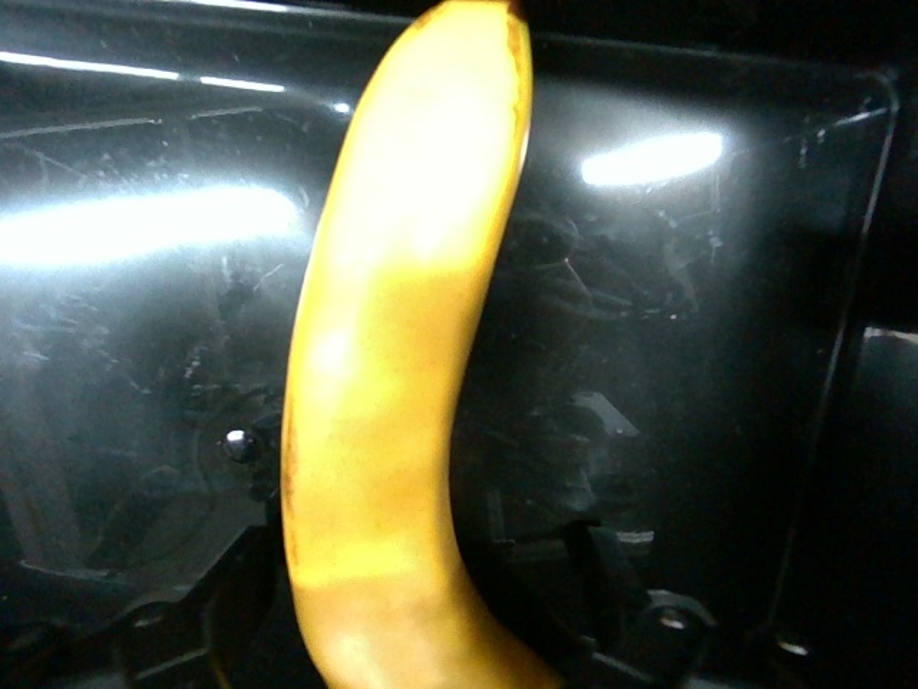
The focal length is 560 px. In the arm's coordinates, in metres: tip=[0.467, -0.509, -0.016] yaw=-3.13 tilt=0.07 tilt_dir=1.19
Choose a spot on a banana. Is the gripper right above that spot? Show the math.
Banana: at (395, 373)
Spot straight below the gripper: (428, 561)
Error right in the image: about 0.001 m
Error up in the image: about 0.067 m
Image right, in the arm's axes = (cos(yaw), sin(yaw)) = (cos(-3.13), sin(-3.13)) = (-1.000, -0.012)
Image up, in the arm's axes = (-sin(yaw), cos(yaw)) = (0.012, -1.000)
Move = error right * image right + error up * image up = 0.001 * (-1.000, -0.012) + 0.067 * (0.012, -1.000) = (0.000, -0.067) m
New position = tip + move = (0.467, -0.509) + (0.000, -0.067) = (0.467, -0.576) m
Length of the move = sqrt(0.000^2 + (-0.067)^2) = 0.067 m
Lined up (within 0.02 m)? 0.067 >= 0.02, so no
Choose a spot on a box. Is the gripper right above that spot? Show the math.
Box: at (689, 361)
Spot straight below the gripper: (428, 561)
Error right in the image: about 0.069 m
Error up in the image: about 0.061 m
Image right, in the arm's axes = (cos(yaw), sin(yaw)) = (cos(-3.13), sin(-3.13)) = (-1.000, -0.012)
Image up, in the arm's axes = (-sin(yaw), cos(yaw)) = (0.012, -1.000)
Move = error right * image right + error up * image up = 0.069 * (-1.000, -0.012) + 0.061 * (0.012, -1.000) = (-0.068, -0.062) m
New position = tip + move = (0.467, -0.509) + (-0.068, -0.062) = (0.399, -0.571) m
Length of the move = sqrt((-0.068)^2 + (-0.062)^2) = 0.092 m
Lined up (within 0.02 m)? 0.092 >= 0.02, so no
